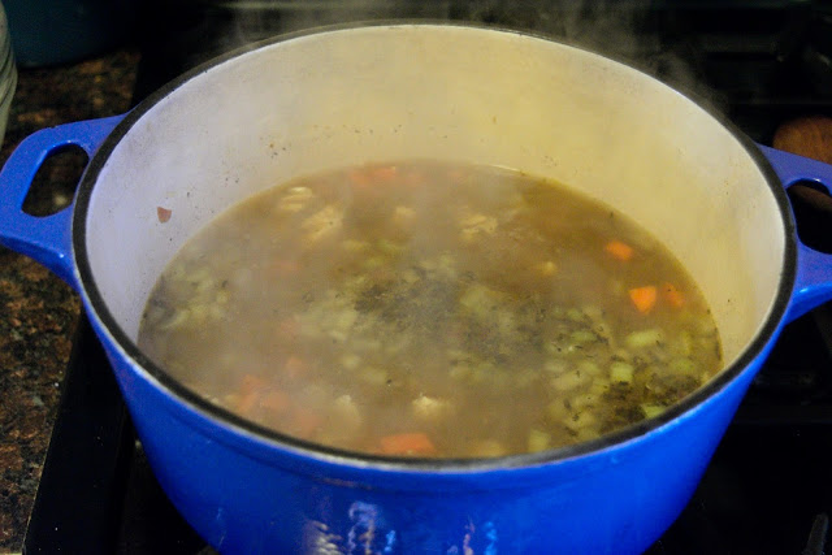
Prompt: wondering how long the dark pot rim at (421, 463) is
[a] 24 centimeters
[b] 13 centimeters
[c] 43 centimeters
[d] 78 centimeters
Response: [a] 24 centimeters

